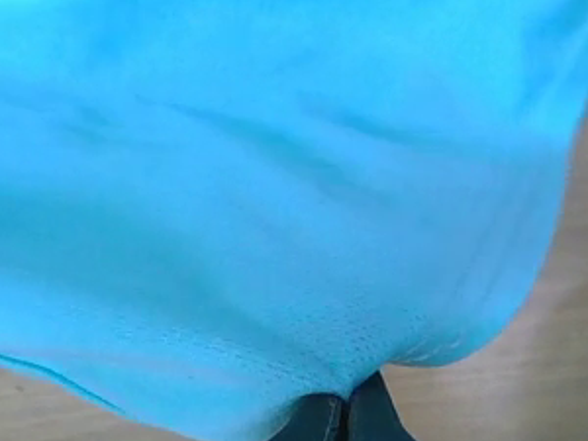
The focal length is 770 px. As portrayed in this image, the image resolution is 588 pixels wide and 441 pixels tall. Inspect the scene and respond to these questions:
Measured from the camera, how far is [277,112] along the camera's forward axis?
0.30 metres

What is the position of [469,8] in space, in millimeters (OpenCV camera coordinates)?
(68, -81, 296)

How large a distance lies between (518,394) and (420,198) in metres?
0.10

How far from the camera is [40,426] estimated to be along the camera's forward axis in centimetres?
34.9

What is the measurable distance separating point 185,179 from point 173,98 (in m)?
0.04

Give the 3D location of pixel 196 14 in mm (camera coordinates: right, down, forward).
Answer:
(-36, -77, 302)

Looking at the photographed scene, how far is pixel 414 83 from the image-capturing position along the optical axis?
29.9 centimetres

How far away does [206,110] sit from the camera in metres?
0.30

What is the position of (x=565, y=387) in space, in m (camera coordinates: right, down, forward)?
(0.119, 0.073, 0.322)

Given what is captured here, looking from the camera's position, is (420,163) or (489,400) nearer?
(420,163)

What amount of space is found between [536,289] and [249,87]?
14.3cm

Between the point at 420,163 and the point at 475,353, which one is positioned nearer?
the point at 420,163

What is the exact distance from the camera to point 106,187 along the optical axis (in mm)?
286

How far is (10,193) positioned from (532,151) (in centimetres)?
19.6

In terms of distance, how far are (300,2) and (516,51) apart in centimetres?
8.5

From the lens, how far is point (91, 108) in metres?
0.30

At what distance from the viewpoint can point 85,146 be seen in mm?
296

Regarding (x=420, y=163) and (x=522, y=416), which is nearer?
(x=420, y=163)

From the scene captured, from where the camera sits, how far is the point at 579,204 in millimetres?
309

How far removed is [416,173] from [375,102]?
31 mm

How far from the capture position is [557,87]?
0.30 meters
